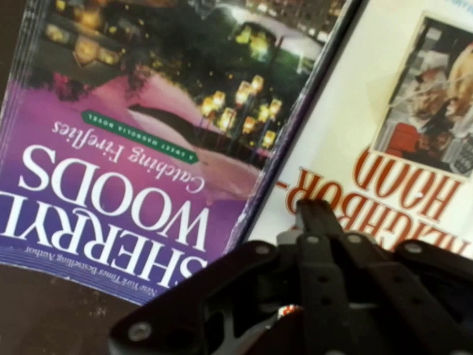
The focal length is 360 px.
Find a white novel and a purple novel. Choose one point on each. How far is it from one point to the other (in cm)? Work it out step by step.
White novel: pixel (405, 133), depth ≈ 17.1 cm
Purple novel: pixel (153, 148), depth ≈ 17.9 cm
Offset across the image ≈ 12.1 cm
Depth offset = 17.9 - 17.1 = 0.8 cm
Total distance = √(offset across the image² + depth offset²) = √(12.1² + 0.8²) = 12.1 cm
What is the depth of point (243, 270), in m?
0.108
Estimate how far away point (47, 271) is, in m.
0.203
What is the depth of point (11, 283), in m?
0.208
